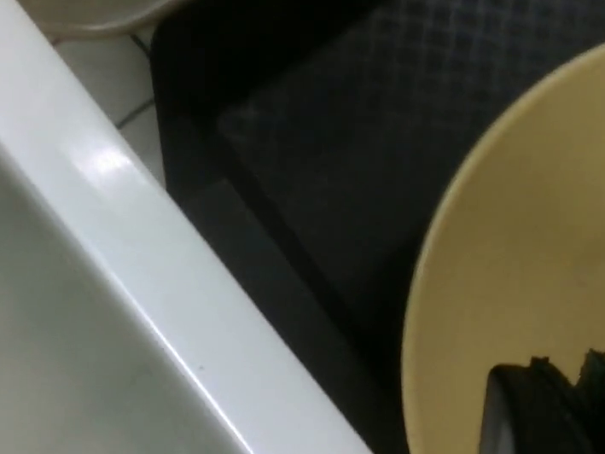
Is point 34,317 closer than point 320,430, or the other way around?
point 320,430

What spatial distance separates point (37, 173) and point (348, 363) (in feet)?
0.48

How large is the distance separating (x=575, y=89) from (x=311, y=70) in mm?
103

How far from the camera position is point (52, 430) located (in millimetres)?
277

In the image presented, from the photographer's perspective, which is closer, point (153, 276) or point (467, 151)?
point (153, 276)

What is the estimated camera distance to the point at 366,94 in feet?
1.01

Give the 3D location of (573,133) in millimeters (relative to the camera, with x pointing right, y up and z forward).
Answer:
(90, 31, 259)

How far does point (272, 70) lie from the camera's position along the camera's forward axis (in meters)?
0.30

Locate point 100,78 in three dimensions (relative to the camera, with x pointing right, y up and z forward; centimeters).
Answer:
(-7.8, 5.7, 29.5)

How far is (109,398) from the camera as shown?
0.923ft

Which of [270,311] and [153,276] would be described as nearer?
[153,276]

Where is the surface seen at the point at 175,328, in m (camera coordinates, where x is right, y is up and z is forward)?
(-0.026, -0.021, 0.155)

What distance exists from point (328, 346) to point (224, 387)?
116 millimetres

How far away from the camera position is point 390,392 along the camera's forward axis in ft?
0.91

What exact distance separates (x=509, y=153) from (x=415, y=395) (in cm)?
8.2

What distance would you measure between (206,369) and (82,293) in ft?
0.47

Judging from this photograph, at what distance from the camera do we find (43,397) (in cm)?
27.8

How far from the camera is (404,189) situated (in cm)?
30.5

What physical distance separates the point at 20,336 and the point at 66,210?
5.60 inches

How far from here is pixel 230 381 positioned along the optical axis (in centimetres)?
15.4

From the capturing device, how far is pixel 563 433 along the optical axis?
0.309 feet
